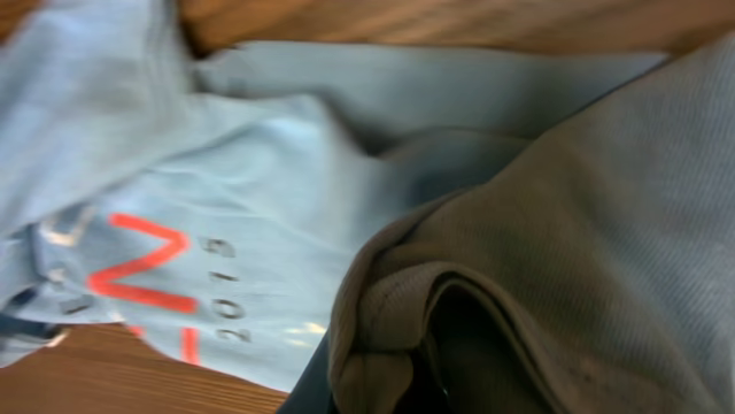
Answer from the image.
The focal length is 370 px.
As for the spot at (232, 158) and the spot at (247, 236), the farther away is the spot at (247, 236).
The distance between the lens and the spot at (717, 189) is 10.0cm.
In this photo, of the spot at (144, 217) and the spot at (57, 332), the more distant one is the spot at (57, 332).
